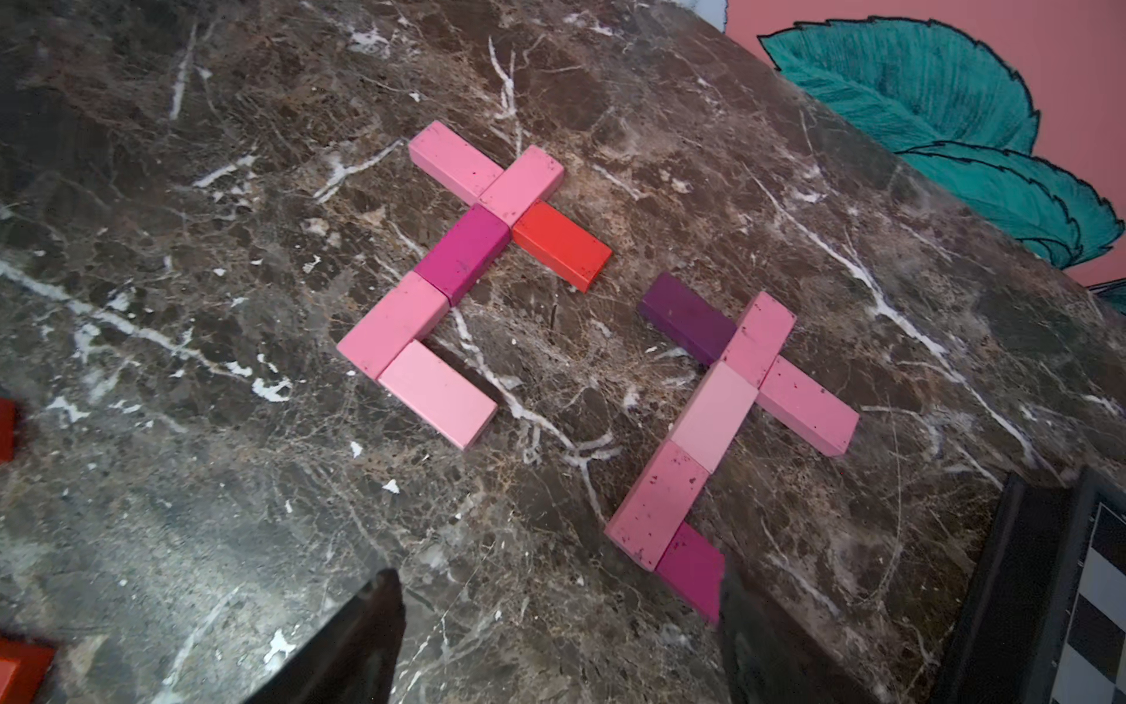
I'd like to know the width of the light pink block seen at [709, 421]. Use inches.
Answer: about 1.3 inches
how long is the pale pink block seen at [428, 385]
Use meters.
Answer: about 0.061 meters
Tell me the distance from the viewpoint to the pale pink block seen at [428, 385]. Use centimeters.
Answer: about 21.9 centimeters
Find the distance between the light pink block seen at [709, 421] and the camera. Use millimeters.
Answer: about 234 millimeters
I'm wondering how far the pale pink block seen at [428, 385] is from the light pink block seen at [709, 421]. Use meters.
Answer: about 0.163 meters
